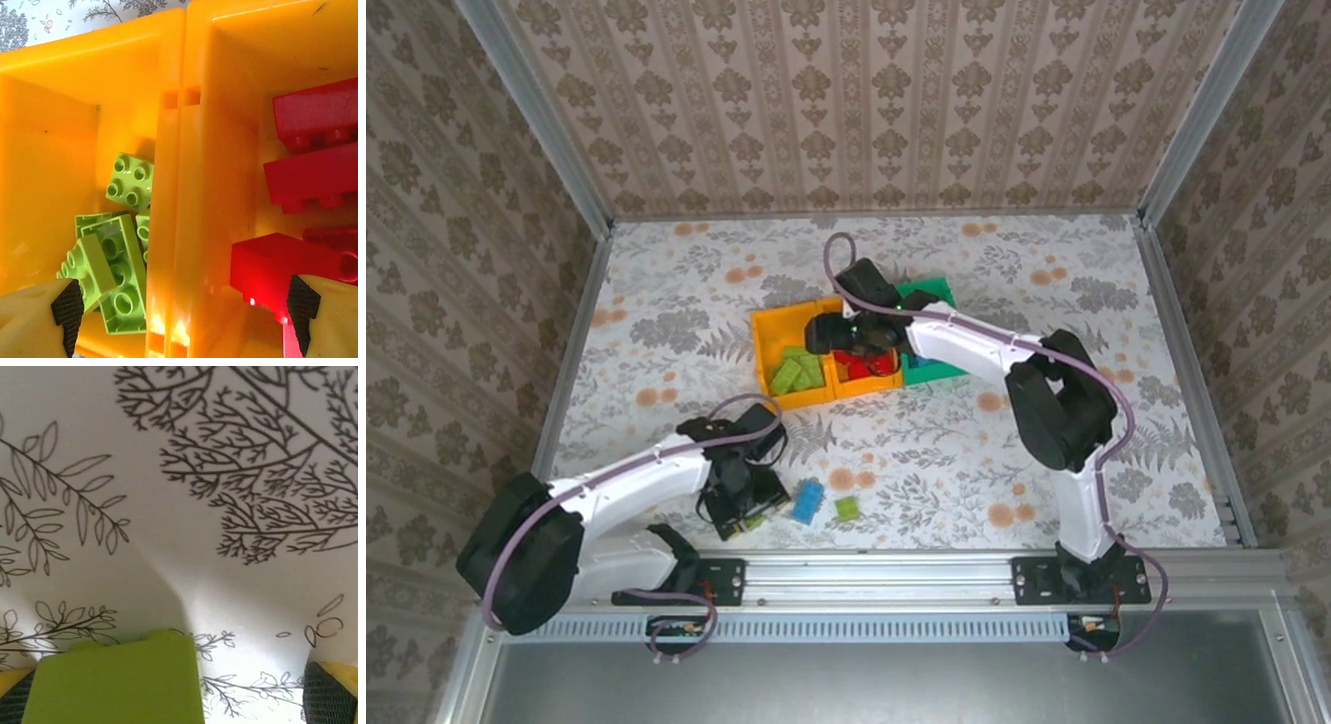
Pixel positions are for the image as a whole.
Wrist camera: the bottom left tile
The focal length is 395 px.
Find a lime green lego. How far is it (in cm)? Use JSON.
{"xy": [110, 706], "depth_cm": 7.3}
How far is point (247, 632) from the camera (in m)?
0.085
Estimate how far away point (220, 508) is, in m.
0.067
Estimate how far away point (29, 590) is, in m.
0.076
